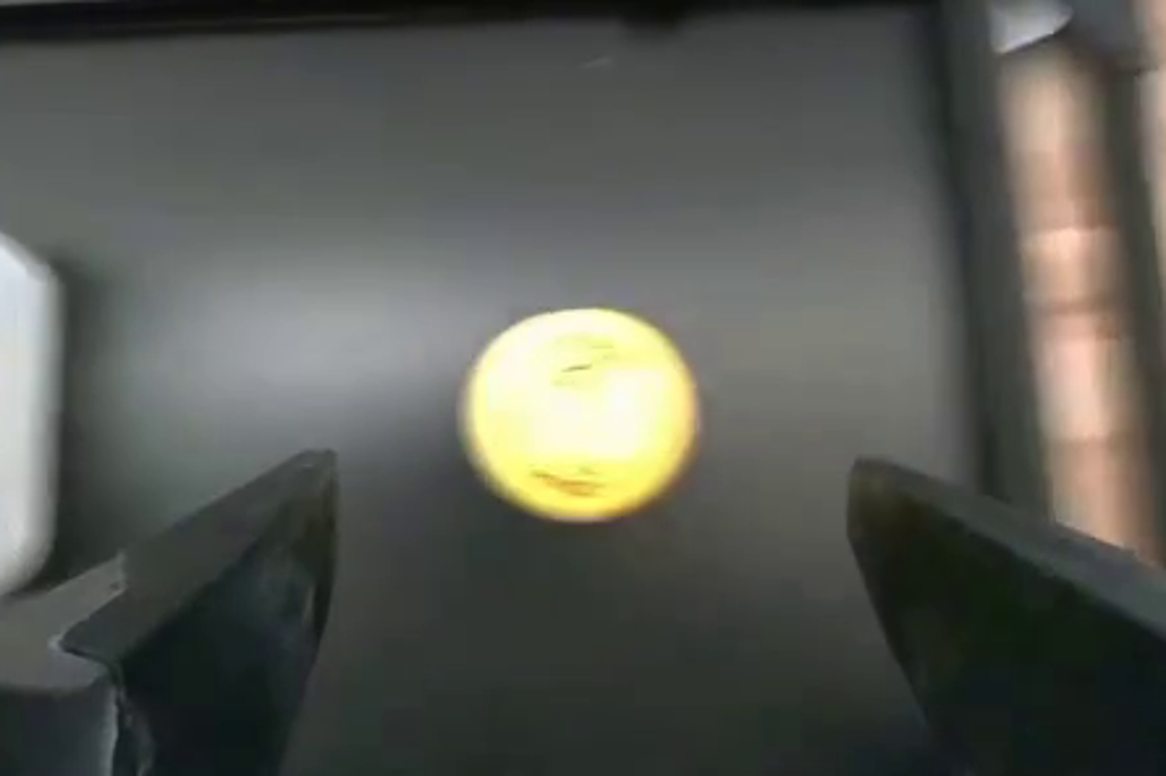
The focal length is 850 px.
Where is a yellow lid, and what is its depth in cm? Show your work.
Pixel: (580, 407)
Endpoints: (580, 310), (580, 520)
Apparent span = 520 - 310 = 210 px
Physical span: about 4.9 cm
Depth = focal length * physical span / apparent span = 850 * 4.9 / 210 = 19.8 cm
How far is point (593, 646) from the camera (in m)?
0.30
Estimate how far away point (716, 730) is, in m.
0.30
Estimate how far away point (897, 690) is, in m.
0.31
